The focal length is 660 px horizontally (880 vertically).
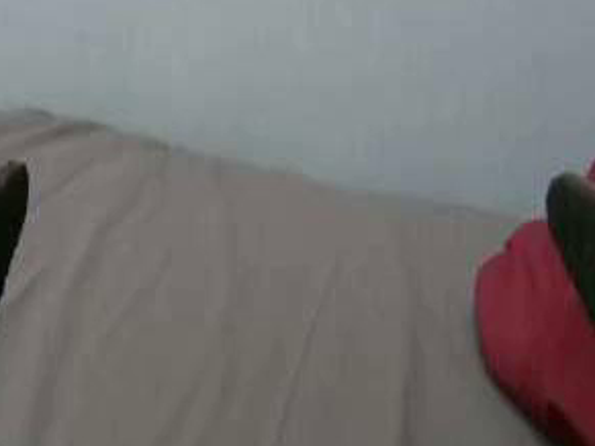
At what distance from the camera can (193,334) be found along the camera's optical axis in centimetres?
47.7

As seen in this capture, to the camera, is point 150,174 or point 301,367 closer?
point 301,367

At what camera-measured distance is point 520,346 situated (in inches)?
17.21

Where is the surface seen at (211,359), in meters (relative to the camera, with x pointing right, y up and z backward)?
(-0.060, -0.070, -0.458)

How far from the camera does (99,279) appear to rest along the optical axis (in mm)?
518

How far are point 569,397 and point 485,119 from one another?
1.269 feet

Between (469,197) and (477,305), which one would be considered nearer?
(477,305)

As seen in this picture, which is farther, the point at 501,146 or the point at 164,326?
the point at 501,146

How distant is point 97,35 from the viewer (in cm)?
82.9

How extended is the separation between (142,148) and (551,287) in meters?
0.466

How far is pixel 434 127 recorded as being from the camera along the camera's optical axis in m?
0.762

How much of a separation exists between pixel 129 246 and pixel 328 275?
16.8cm

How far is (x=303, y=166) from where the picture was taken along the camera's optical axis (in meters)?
0.808

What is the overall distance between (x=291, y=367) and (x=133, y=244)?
0.182 m

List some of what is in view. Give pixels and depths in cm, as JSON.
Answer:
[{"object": "seat", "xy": [199, 393], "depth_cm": 43.2}]

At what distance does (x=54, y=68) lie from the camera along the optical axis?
0.854m

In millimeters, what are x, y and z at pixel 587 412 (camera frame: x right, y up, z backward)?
(161, -79, -392)

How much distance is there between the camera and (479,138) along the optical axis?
0.755 m
